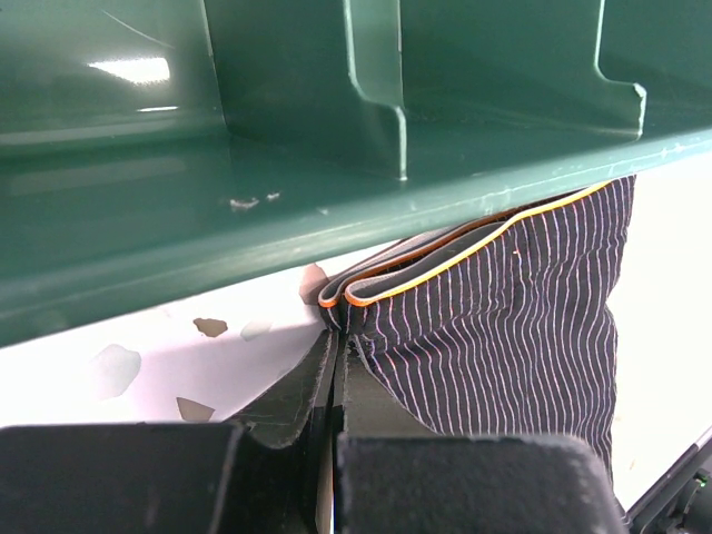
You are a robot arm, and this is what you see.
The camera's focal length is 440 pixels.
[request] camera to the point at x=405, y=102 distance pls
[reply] 5.5 in.
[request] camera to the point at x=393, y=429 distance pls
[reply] 2.9 in.
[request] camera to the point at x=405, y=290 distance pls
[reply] 6.0 in.
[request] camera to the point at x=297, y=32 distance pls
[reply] 2.7 in.
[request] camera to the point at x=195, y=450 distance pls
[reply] 1.3 in.
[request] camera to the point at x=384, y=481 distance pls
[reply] 1.2 in.
